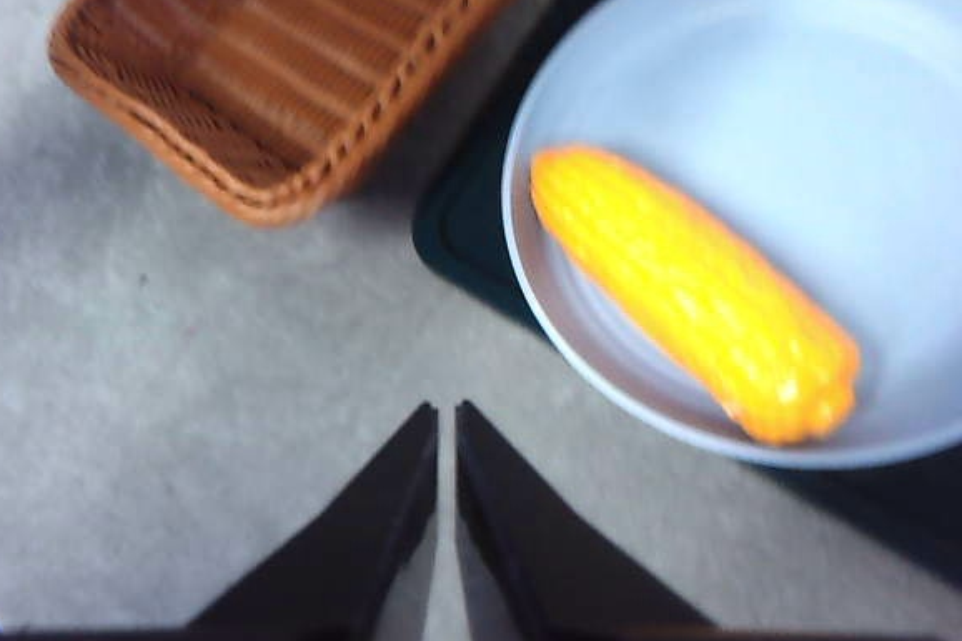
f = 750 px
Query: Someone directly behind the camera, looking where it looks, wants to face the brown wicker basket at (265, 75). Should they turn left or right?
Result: Left
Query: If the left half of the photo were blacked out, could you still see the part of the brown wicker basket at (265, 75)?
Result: No
